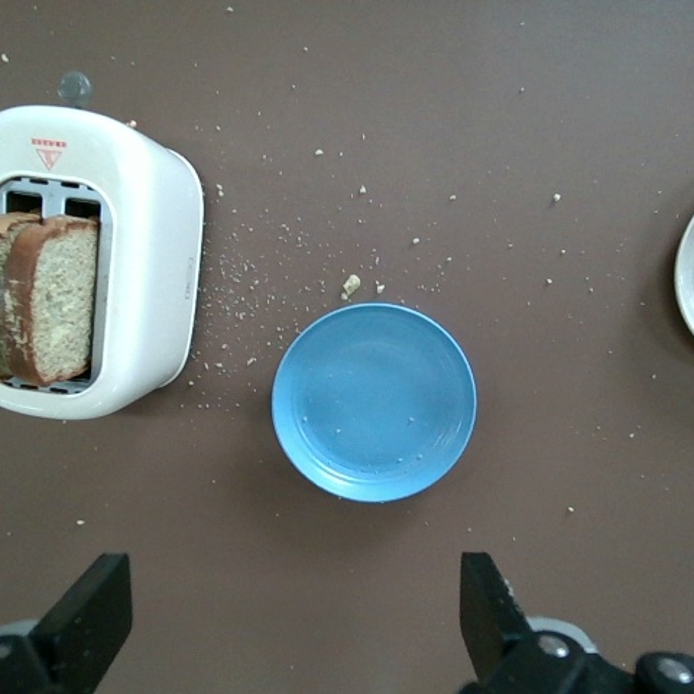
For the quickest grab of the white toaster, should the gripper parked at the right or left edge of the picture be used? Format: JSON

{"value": "left"}

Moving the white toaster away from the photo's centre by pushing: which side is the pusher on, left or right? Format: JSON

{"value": "right"}

